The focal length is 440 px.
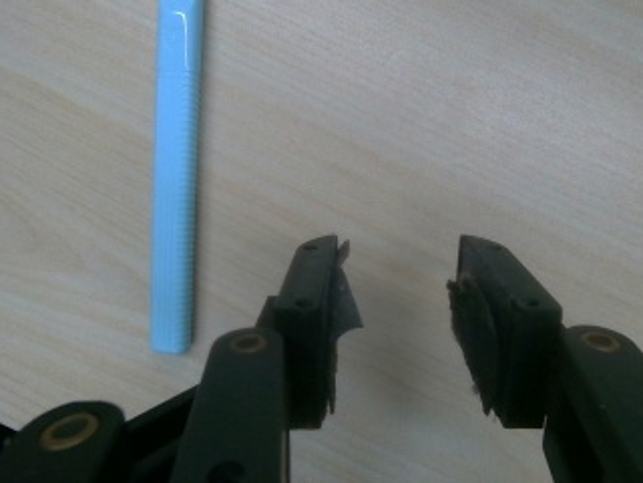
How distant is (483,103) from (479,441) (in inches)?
4.42

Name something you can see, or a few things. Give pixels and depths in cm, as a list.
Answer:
- toothbrush handle (177,172): 14.1 cm

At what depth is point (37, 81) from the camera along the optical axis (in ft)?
0.50

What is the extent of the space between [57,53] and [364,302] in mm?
130

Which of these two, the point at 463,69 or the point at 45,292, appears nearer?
the point at 463,69

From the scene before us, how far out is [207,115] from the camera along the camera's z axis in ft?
0.47

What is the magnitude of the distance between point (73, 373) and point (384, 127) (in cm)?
14.1

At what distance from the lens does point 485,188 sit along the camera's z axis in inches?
5.26

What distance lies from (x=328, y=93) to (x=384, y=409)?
107 millimetres

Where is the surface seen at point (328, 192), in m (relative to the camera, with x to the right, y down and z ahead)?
(0.003, -0.016, 0.141)

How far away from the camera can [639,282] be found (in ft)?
0.43

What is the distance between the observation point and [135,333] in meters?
0.16

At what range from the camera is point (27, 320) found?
16.5 centimetres

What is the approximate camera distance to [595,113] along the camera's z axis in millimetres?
125

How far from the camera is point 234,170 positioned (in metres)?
0.14

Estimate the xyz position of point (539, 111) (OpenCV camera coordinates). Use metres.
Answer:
(0.067, -0.040, 0.128)
